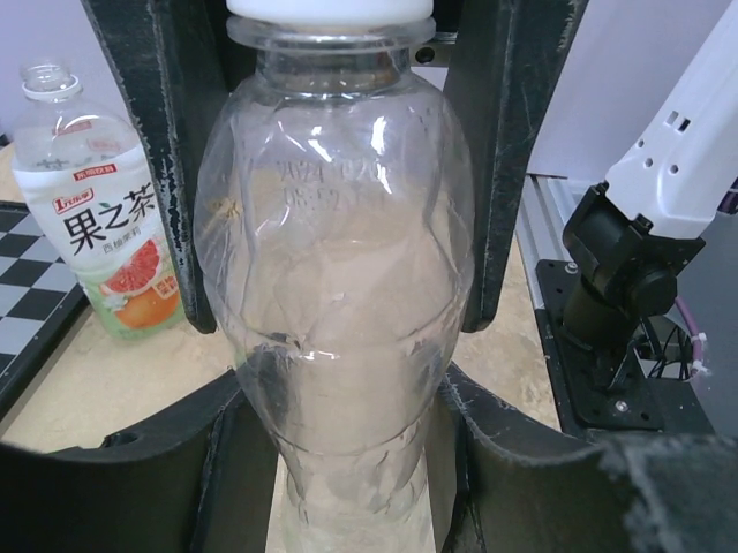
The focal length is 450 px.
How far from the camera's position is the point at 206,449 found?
2.93 inches

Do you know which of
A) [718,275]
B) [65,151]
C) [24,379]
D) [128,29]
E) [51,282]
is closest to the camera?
[128,29]

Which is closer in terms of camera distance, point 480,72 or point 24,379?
point 480,72

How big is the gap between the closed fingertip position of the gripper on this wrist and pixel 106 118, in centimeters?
27.2

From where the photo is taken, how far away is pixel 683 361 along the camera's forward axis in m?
0.413

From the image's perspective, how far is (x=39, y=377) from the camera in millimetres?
365

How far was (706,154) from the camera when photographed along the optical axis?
27.3 centimetres

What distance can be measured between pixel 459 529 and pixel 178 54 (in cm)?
10.0

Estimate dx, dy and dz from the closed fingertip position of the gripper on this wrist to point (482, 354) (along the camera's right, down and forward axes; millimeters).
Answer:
(106, 44, 267)

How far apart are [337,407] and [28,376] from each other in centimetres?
38.4

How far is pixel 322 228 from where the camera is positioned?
2.96 inches

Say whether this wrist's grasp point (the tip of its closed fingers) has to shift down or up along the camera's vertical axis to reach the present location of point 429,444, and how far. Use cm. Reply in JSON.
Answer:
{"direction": "down", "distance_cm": 1.9}

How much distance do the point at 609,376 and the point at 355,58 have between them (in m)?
0.393

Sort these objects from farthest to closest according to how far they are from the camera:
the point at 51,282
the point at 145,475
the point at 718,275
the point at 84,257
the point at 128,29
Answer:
1. the point at 718,275
2. the point at 51,282
3. the point at 84,257
4. the point at 128,29
5. the point at 145,475

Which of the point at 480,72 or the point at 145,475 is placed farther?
the point at 480,72

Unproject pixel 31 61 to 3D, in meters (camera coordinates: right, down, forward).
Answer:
(-0.455, -0.289, 0.588)

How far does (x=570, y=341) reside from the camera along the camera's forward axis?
16.29 inches

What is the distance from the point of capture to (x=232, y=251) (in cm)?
8.2

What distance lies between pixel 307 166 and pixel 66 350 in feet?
1.351

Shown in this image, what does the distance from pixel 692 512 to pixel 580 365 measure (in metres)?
0.407

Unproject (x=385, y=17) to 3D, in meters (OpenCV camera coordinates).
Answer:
(0.001, -0.039, 0.067)

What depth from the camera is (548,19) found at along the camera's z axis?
0.275ft

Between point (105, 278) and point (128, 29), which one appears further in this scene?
point (105, 278)

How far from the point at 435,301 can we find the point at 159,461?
51 mm

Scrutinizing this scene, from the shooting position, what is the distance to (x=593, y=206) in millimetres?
345

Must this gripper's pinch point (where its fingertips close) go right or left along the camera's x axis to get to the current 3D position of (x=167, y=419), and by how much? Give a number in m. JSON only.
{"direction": "left", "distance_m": 0.032}

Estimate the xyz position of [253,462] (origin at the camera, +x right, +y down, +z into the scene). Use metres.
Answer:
(-0.028, 0.042, 0.102)
